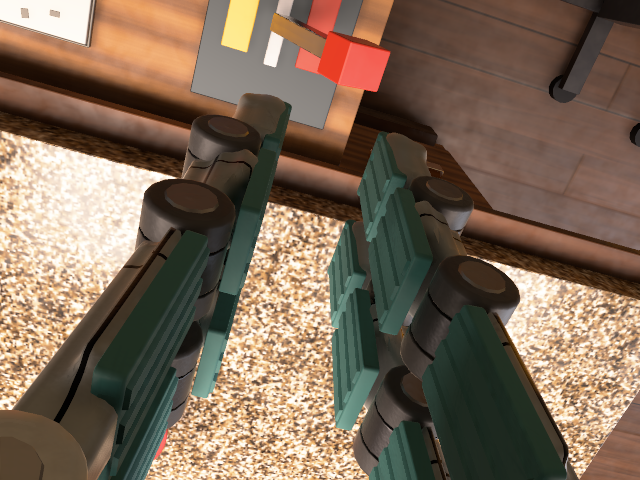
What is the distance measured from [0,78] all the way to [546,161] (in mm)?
1433

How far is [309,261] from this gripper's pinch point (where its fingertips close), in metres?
0.553

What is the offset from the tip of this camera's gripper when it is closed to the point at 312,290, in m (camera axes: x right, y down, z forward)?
(-0.006, 0.065, 0.570)

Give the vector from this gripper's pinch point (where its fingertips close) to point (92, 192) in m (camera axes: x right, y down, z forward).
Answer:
(-0.252, -0.050, 0.505)

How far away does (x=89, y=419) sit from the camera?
0.061 m

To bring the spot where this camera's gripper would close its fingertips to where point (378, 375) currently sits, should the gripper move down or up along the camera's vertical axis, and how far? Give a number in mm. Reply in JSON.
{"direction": "down", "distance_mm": 33}

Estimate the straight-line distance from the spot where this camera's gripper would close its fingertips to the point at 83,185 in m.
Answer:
0.567

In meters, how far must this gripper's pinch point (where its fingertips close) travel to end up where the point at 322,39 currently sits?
0.466

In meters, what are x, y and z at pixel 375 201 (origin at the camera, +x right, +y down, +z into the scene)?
(0.013, -0.009, 0.139)

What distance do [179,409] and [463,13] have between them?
1557 mm

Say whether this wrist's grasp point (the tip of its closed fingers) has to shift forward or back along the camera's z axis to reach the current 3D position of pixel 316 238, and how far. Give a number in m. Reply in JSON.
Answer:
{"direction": "forward", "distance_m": 0.539}

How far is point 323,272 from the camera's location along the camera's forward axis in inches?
27.90

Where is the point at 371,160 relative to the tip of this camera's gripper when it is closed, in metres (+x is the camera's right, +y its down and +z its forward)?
(0.017, -0.018, 0.009)

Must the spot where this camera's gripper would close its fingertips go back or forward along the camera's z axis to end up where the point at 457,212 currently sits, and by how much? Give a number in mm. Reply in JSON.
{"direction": "back", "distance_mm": 24}

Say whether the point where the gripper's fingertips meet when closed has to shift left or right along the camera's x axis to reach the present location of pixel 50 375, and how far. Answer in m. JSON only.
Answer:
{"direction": "left", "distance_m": 0.027}

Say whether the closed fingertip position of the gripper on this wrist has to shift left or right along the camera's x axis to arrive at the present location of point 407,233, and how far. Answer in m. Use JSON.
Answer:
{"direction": "right", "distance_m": 0.019}

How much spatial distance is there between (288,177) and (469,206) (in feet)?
1.946

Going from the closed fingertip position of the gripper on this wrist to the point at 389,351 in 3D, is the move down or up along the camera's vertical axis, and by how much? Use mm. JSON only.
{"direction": "down", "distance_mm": 27}

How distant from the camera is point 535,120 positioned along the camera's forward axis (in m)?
1.619

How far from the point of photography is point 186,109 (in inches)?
28.61
